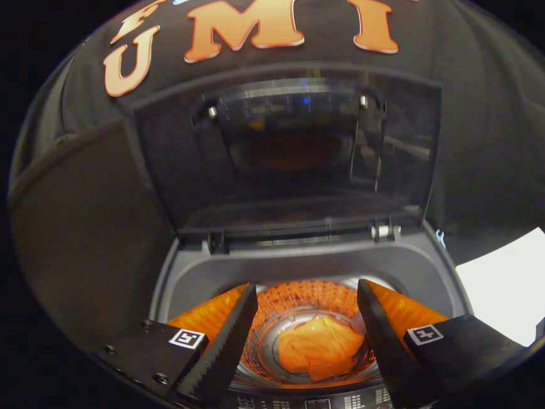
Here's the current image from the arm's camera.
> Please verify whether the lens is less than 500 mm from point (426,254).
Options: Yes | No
Yes
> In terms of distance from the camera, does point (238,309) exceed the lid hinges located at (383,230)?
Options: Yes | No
No
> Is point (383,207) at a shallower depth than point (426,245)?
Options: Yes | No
No
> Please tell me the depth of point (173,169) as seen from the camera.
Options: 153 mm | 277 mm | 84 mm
277 mm
